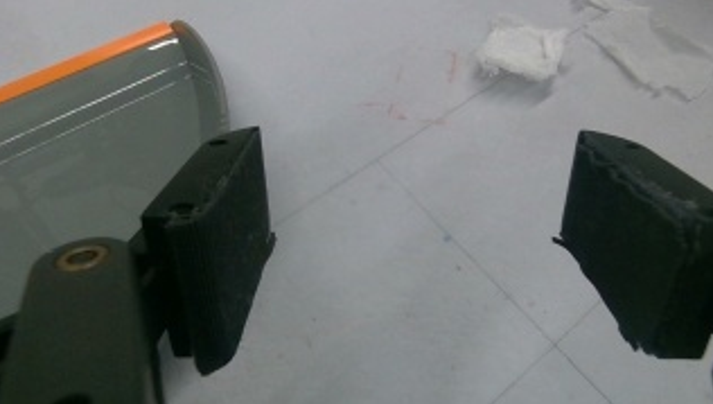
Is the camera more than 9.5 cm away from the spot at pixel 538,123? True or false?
true
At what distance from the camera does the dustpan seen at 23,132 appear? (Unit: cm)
20.5 cm
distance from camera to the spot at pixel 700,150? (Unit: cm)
18.8 cm
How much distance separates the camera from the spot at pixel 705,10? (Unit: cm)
22.7 cm
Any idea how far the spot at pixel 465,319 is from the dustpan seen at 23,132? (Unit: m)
0.188 m
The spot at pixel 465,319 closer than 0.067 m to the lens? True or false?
false
